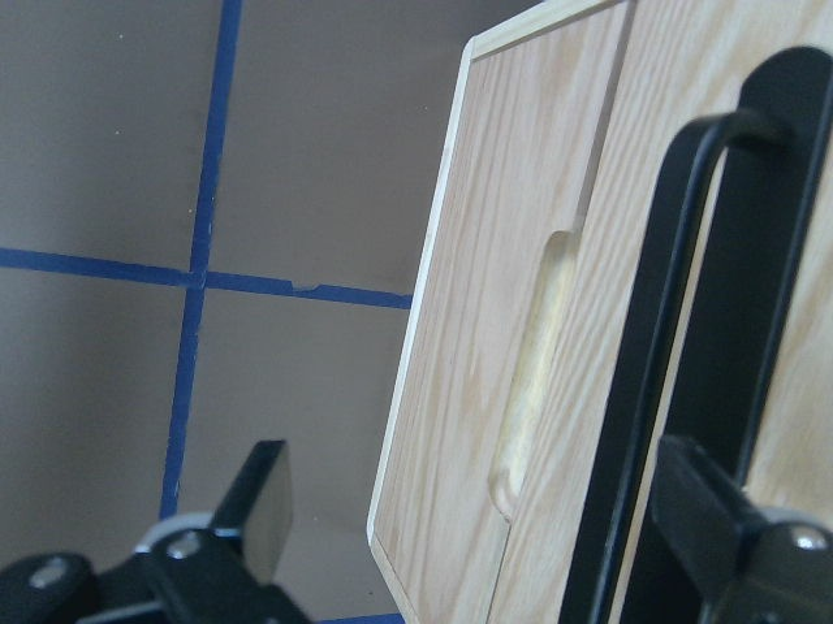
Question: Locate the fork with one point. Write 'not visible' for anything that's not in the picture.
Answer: not visible

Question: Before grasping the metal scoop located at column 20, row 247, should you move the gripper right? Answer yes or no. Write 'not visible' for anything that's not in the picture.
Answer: not visible

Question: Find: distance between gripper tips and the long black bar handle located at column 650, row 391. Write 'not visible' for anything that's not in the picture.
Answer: 48 millimetres

